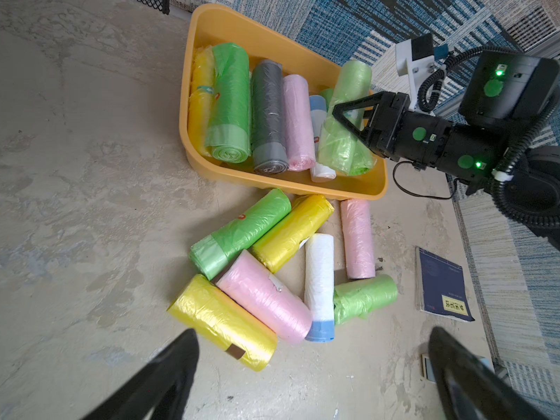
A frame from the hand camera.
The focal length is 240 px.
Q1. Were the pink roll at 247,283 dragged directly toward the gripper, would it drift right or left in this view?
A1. right

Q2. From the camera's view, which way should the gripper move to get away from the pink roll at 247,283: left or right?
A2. right

